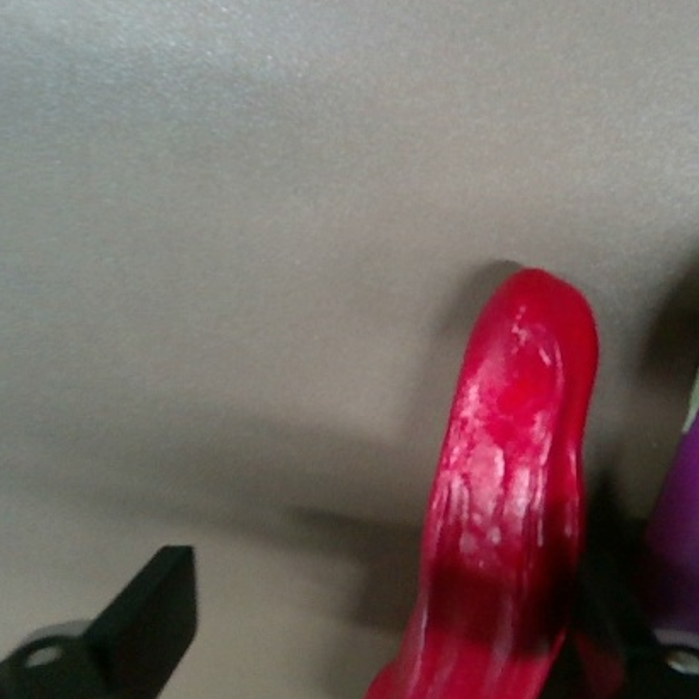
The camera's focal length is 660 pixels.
what's the in-plane offset to the chili at (505, 488) from the tool tip's line
(in millimetres)

26 mm right, 35 mm up

